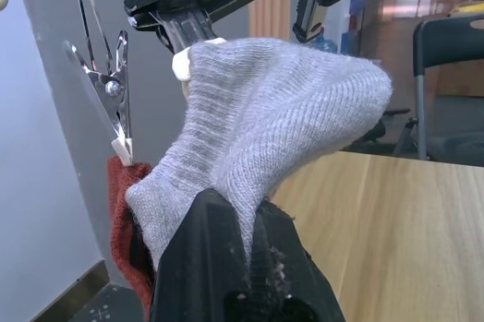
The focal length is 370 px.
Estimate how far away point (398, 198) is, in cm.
43.5
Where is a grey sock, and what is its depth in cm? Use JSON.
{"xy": [272, 111], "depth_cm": 9.5}
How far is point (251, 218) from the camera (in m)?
0.078
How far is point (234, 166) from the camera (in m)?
0.091
